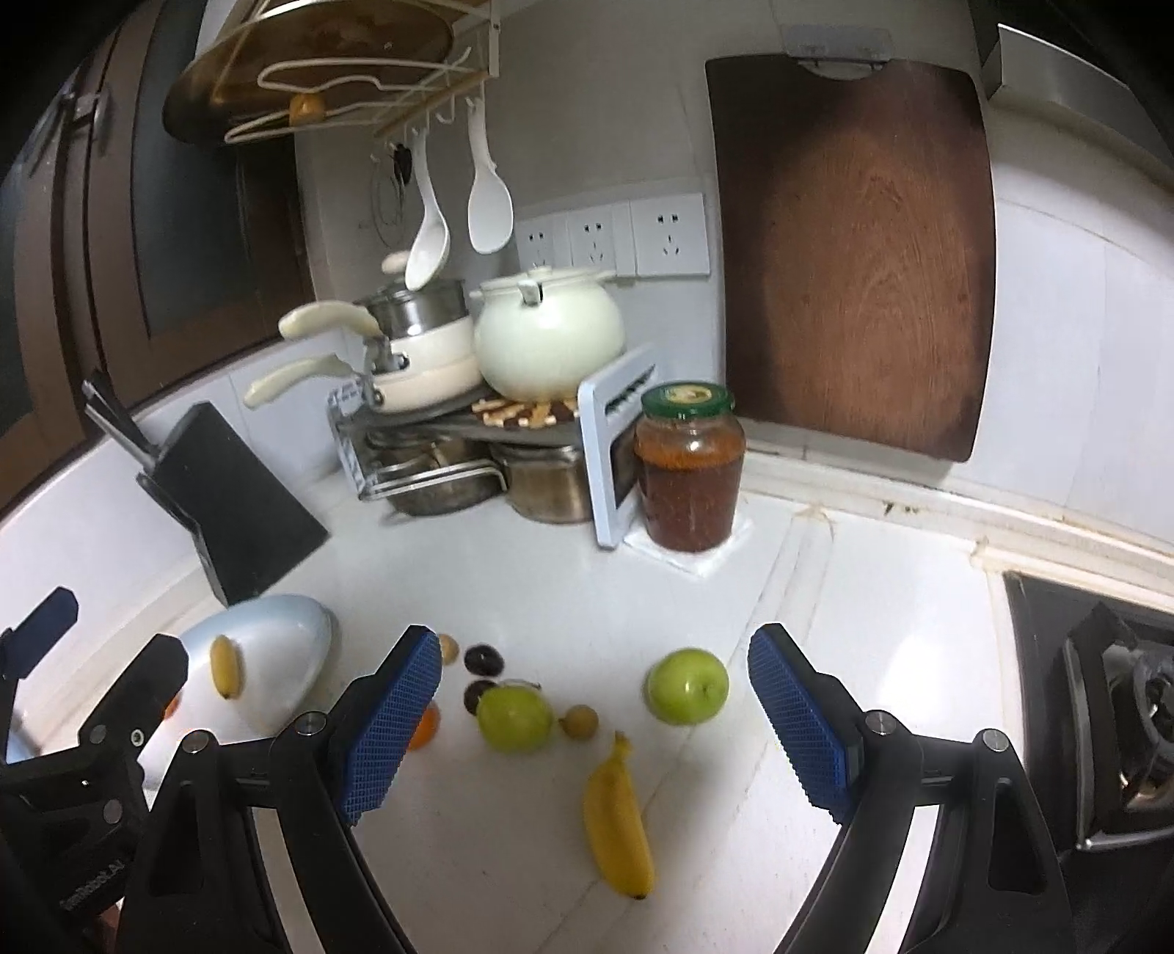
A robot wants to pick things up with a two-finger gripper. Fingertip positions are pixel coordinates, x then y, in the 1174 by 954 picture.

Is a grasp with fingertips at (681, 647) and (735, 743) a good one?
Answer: Yes

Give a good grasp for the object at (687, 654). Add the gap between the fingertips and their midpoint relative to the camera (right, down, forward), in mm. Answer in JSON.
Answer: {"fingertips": [[642, 671], [742, 713]], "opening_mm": 75, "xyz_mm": [64, 122, 274]}

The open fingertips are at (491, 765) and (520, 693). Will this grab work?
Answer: Yes

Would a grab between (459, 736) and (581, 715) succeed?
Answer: Yes

